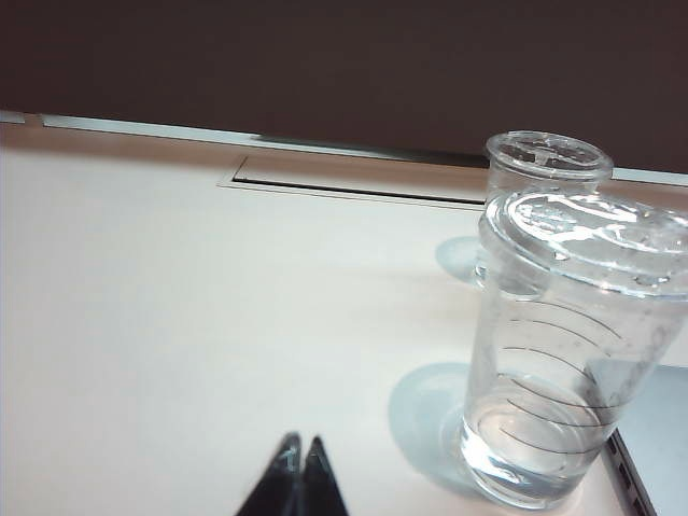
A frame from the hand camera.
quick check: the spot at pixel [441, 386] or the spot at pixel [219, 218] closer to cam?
the spot at pixel [441, 386]

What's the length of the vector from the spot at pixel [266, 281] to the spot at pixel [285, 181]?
around 22.8 cm

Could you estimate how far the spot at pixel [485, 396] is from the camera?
around 23.2 cm

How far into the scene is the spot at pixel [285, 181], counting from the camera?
around 61.3 cm

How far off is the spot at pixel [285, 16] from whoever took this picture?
around 61.1 cm

